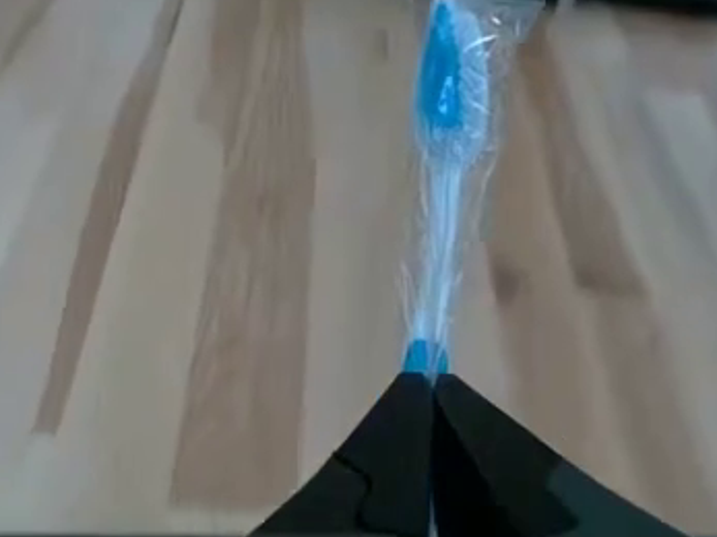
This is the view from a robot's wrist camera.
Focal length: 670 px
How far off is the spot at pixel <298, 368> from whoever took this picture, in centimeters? Approximately 27.7 cm.
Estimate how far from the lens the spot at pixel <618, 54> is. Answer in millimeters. Approximately 476 mm.
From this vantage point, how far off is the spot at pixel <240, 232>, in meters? Approximately 0.320 m.
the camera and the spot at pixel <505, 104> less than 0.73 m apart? Yep.
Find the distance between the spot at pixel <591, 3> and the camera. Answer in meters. Approximately 0.517 m.
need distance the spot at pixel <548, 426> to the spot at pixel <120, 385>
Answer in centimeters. Approximately 17.4 cm.
